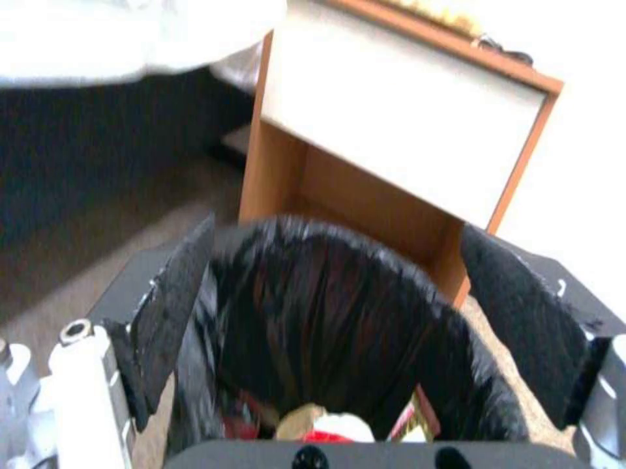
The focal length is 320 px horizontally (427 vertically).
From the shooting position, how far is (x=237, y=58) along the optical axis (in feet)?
1.66

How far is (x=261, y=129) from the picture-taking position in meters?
0.53

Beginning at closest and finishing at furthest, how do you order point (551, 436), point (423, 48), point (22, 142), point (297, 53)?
point (22, 142)
point (423, 48)
point (297, 53)
point (551, 436)

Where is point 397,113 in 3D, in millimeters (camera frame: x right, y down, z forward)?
(121, -123, 437)

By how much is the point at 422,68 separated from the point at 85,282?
1.955ft

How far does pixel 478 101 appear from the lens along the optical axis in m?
0.40

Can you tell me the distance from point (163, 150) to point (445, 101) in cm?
40.3

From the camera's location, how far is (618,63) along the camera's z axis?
0.64 metres

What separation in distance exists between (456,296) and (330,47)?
1.156 feet

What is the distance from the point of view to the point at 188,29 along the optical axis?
32.6 cm

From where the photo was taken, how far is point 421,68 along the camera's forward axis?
40.9 cm

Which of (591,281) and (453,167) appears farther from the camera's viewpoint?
(591,281)

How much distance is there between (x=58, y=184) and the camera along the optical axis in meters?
0.33

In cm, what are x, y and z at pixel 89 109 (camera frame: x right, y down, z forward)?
(-23.3, -9.8, 33.5)

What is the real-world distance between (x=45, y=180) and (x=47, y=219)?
0.04 m

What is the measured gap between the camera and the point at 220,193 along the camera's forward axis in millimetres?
863

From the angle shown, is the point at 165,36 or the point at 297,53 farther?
the point at 297,53

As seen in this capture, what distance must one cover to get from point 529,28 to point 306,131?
54.9 cm

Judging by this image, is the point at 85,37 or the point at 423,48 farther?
the point at 423,48

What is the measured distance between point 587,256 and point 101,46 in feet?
3.22

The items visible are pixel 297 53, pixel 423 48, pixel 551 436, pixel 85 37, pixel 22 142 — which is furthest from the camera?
pixel 551 436

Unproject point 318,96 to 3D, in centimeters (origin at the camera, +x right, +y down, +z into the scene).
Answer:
(1.3, -15.0, 46.8)

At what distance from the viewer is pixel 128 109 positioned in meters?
0.38
